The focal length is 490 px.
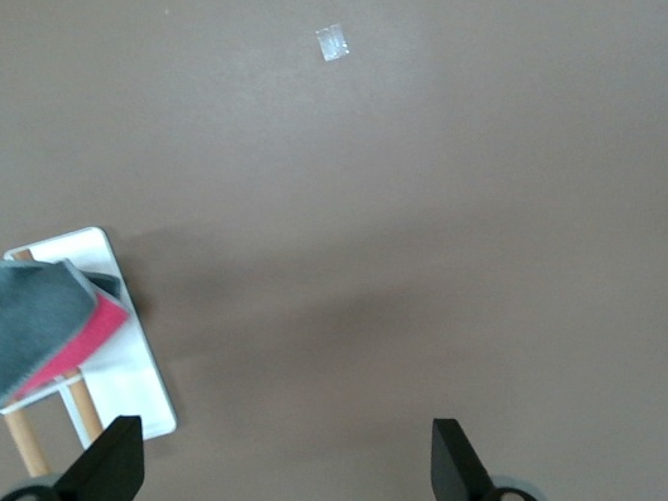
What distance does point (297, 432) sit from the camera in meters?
0.56

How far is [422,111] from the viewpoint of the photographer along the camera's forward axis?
19.44 inches

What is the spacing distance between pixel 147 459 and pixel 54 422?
0.11 m

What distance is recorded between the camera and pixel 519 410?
57.0 centimetres

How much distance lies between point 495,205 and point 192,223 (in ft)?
1.04

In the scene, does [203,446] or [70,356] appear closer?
[70,356]

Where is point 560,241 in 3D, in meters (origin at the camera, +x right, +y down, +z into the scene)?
(0.243, -0.010, 0.531)

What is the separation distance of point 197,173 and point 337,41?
0.19m

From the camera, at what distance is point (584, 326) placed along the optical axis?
1.816ft

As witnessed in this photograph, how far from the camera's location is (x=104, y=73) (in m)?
0.47

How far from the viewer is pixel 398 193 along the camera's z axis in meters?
0.51

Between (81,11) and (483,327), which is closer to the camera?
(81,11)

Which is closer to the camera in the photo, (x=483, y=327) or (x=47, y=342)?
(x=47, y=342)

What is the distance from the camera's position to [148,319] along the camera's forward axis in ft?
1.71

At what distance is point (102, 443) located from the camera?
128 millimetres

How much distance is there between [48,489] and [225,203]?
407mm

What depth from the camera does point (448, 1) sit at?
0.47 metres

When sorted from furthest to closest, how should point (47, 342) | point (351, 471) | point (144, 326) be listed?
point (351, 471)
point (144, 326)
point (47, 342)

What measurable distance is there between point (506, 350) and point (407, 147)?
253 mm

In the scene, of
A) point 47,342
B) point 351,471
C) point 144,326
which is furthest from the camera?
point 351,471

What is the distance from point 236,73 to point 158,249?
0.642 ft

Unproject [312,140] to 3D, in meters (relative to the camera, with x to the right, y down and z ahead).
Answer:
(-0.022, -0.111, 0.493)

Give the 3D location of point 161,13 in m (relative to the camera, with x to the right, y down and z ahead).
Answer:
(-0.166, -0.228, 0.458)
